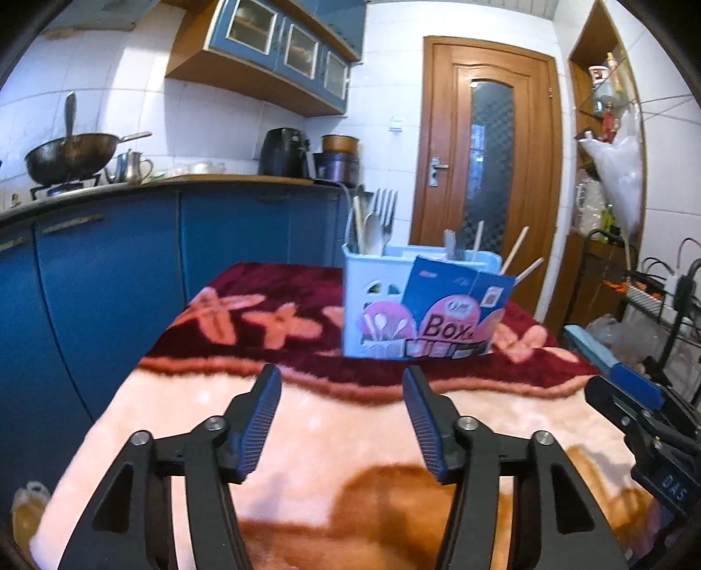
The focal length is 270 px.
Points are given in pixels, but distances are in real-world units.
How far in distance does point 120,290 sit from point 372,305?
0.563 m

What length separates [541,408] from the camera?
0.199m

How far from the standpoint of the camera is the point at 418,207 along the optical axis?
1468 millimetres

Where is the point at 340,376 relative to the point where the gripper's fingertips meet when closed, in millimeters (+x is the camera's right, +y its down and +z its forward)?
(-3, 35, 111)

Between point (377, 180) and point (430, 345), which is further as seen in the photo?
point (377, 180)

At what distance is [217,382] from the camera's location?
21.3 cm

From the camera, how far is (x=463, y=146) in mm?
1237

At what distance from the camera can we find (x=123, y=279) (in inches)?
17.85

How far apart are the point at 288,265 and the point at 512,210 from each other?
1.321 meters

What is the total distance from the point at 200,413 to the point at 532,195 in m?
1.647

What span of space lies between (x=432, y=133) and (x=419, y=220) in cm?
54.1

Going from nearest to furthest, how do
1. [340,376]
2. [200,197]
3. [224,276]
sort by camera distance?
[340,376], [224,276], [200,197]

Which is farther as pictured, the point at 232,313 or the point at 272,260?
the point at 272,260

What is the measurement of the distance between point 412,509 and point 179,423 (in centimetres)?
17.3

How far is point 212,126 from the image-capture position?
0.976m

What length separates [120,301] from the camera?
0.456 metres

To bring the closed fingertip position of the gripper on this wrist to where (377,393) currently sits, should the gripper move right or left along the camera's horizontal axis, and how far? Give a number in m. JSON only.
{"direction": "right", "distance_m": 0.028}

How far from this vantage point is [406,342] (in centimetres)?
26.5

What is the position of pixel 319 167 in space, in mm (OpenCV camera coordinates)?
(-141, -738, 1376)

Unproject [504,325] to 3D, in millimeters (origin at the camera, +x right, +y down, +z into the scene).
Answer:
(253, 40, 373)

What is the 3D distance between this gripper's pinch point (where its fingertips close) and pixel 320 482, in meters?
0.081

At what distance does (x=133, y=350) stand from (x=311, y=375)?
55.8 centimetres

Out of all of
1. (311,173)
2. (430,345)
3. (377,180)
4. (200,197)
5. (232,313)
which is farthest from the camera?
(377,180)

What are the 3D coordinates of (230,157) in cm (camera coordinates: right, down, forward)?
(-57.4, -72.0, 114.3)

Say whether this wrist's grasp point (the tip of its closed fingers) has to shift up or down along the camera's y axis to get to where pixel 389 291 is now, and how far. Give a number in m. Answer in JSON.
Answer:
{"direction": "up", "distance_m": 0.043}

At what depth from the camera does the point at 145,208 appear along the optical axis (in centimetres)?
46.0
